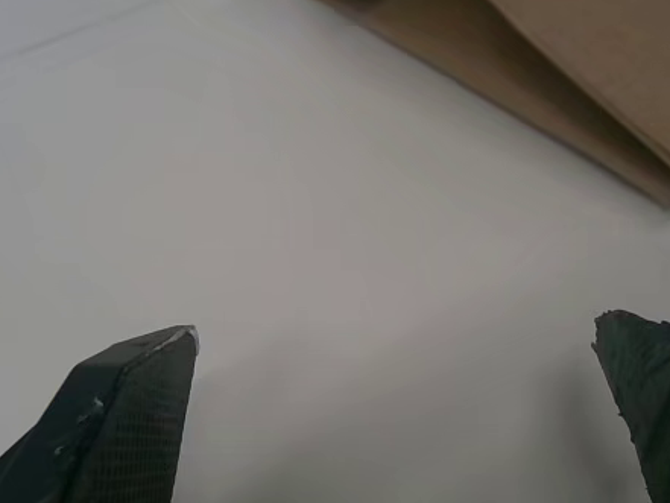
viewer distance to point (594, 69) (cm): 15.0
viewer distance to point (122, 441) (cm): 7.0
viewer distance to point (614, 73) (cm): 14.9
